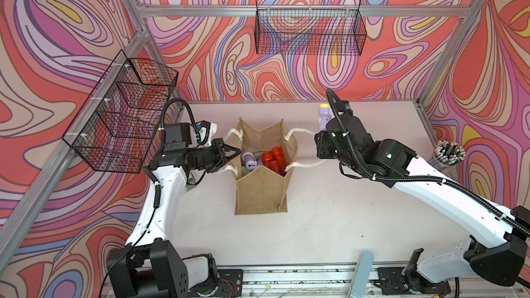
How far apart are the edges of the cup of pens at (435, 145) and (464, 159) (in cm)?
9.8
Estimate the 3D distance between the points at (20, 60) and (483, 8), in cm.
130.5
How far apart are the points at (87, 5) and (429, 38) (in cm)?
115.9
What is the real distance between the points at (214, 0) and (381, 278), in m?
1.062
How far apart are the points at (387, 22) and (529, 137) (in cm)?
58.6
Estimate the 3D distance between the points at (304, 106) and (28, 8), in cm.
95.8
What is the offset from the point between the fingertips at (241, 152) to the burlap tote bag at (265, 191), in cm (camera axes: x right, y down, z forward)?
7.3, 12.7, 2.4
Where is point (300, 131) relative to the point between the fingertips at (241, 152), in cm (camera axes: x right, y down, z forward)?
18.5, -6.5, 3.6
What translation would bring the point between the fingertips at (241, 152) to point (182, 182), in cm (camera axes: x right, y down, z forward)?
-8.3, 4.2, -23.4
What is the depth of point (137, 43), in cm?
88.7
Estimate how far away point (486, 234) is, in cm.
41.8
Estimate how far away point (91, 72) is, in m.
0.720
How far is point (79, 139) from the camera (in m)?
0.628
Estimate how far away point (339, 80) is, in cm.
117.3
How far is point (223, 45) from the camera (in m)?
1.032
